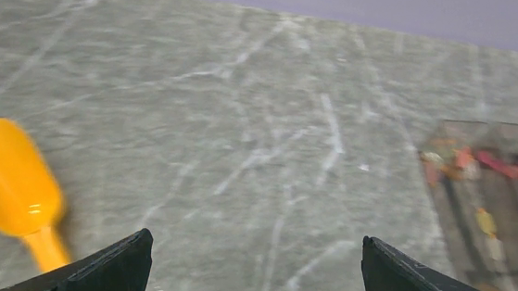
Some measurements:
Query: How far is the yellow scoop from me, looking through this camera (mm)?
Result: The camera depth at the yellow scoop is 321mm.
Query: How far does the yellow scoop sit to either side of the jaws (mm)?
Result: The side offset from the fingertips to the yellow scoop works out to 222mm to the left.
